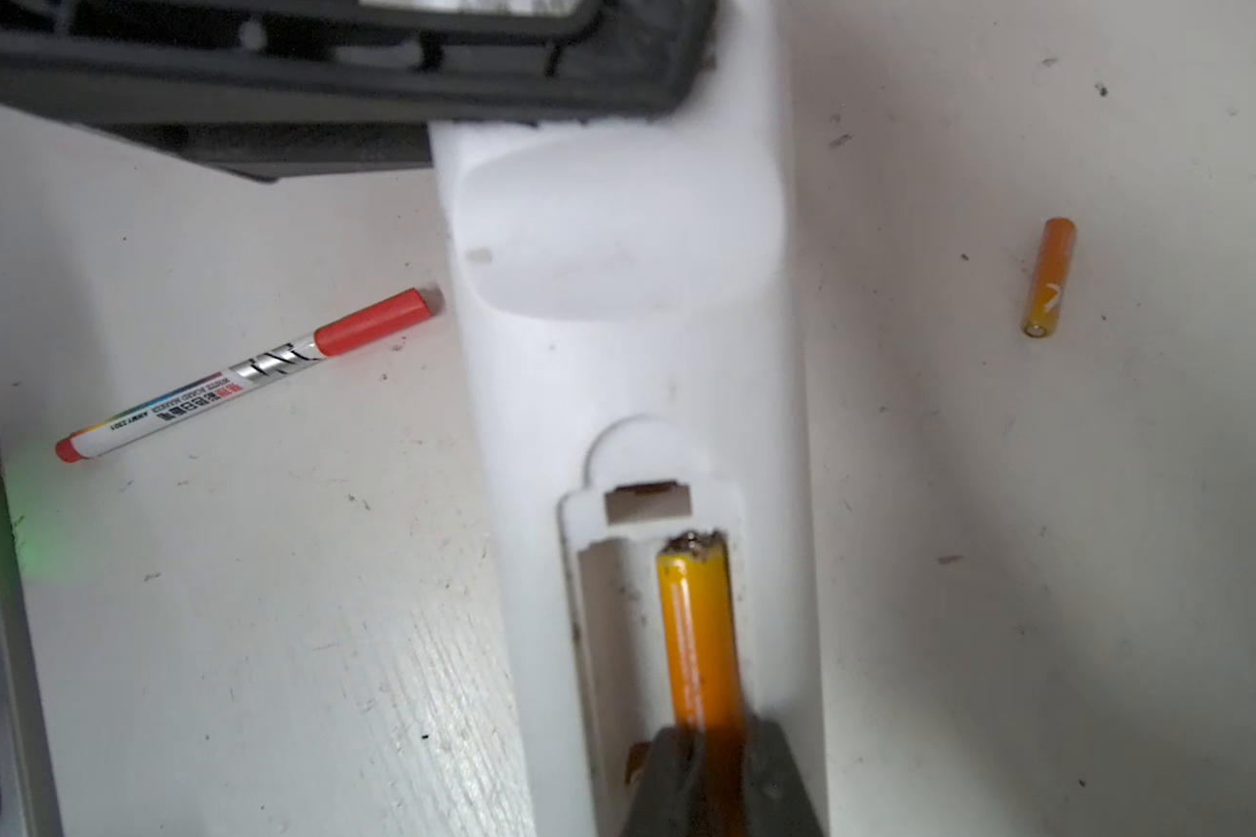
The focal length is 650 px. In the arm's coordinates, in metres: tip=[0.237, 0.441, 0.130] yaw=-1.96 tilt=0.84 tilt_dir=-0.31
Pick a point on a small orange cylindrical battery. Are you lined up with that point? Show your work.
Small orange cylindrical battery: pixel (699, 648)
Spot straight below the gripper: (712, 755)
Gap right in the picture ≈ 0.000 m
Gap up in the picture ≈ 0.013 m
Picture right, in the arm's axes = (cos(yaw), sin(yaw)) = (cos(-1.96), sin(-1.96)) = (-0.379, -0.925)
Picture up, in the arm's axes = (-sin(yaw), cos(yaw)) = (0.925, -0.379)
Move = gap right × picture right + gap up × picture up = 0.000 × (-0.379, -0.925) + 0.013 × (0.925, -0.379) = (0.012, -0.005) m
Target = tip + move = (0.237, 0.441) + (0.012, -0.005) = (0.249, 0.436) m
Distance to move = √(0.012² + (-0.005)²) = 0.013 m
Lined up (within 0.02 m)? 0.013 < 0.02, so yes
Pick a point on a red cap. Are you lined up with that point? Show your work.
Red cap: pixel (375, 323)
Spot straight below the gripper: (712, 755)
Gap right in the picture ≈ -0.137 m
Gap up in the picture ≈ 0.122 m
Picture right, in the arm's axes = (cos(yaw), sin(yaw)) = (cos(-1.96), sin(-1.96)) = (-0.379, -0.925)
Picture up, in the arm's axes = (-sin(yaw), cos(yaw)) = (0.925, -0.379)
Move = gap right × picture right + gap up × picture up = -0.137 × (-0.379, -0.925) + 0.122 × (0.925, -0.379) = (0.165, 0.080) m
Target = tip + move = (0.237, 0.441) + (0.165, 0.080) = (0.402, 0.521) m
Distance to move = √(0.165² + 0.080²) = 0.183 m
Lined up (within 0.02 m)? 0.183 ≥ 0.02, so no
